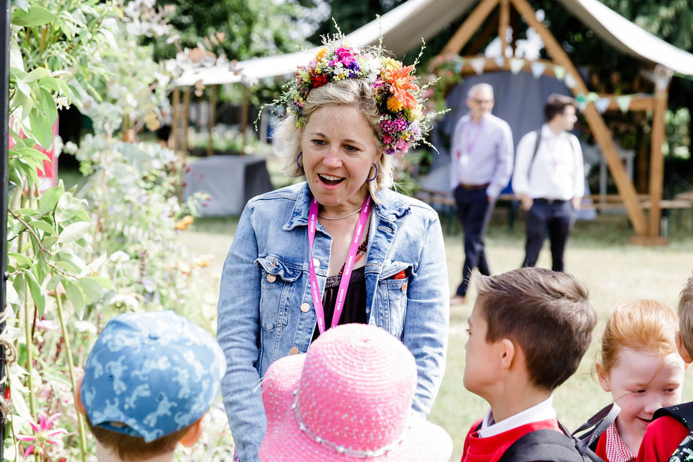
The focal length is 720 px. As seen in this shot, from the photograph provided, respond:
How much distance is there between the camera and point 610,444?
2.16m

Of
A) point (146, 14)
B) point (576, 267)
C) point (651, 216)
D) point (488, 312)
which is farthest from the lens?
point (651, 216)

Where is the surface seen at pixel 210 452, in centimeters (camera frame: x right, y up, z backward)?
(-56, -91, -294)

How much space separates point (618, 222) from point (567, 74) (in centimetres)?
389

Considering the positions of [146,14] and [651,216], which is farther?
[651,216]

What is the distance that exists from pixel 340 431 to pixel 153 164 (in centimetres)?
262

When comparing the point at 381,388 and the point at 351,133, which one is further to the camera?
the point at 351,133

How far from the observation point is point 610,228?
12.6m

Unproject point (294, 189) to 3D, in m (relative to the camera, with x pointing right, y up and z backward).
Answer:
(-0.15, 0.12, -2.12)

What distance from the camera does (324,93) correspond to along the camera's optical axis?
1.96m

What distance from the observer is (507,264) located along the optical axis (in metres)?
8.73

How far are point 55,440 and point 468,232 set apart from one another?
5143 millimetres

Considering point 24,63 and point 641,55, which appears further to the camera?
point 641,55

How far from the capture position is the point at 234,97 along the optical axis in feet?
93.2

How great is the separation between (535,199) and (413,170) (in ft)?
18.6

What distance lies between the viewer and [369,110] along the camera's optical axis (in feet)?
6.51

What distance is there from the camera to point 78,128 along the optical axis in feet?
80.3

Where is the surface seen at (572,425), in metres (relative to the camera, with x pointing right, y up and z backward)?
(1.25, -1.08, -3.97)

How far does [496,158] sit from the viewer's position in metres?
7.14

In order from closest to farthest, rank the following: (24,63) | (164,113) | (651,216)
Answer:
(24,63) < (164,113) < (651,216)

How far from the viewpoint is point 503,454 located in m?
1.53

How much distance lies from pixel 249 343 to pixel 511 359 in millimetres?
694

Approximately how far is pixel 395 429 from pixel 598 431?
2.46ft
